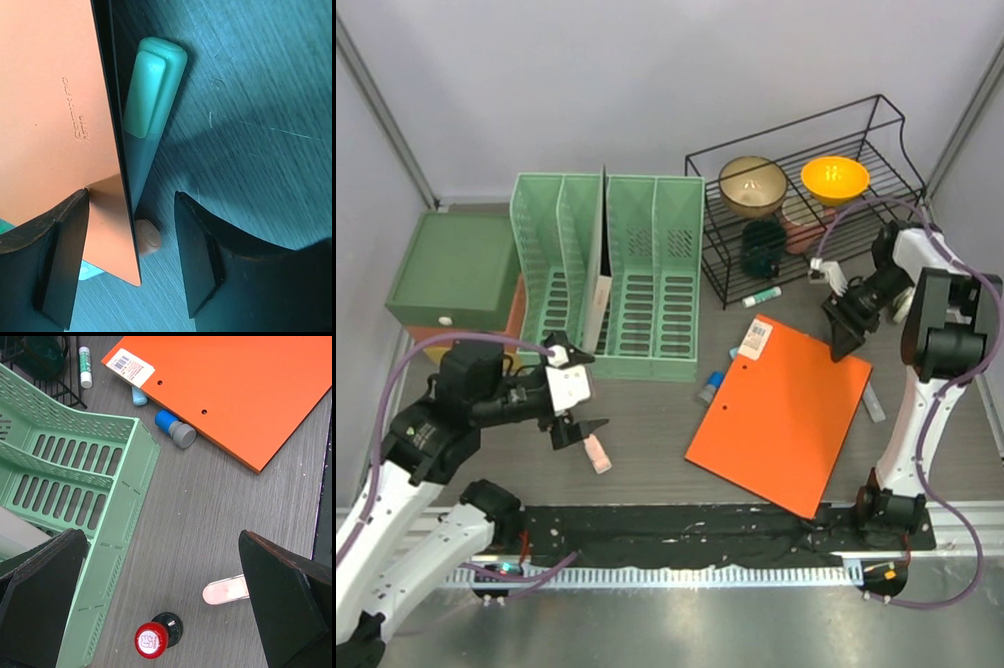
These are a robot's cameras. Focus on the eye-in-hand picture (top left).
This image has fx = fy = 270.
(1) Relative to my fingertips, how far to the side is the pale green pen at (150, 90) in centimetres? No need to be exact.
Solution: Right: 1 cm
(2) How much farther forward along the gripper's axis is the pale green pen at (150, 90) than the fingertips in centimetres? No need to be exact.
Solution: About 2 cm
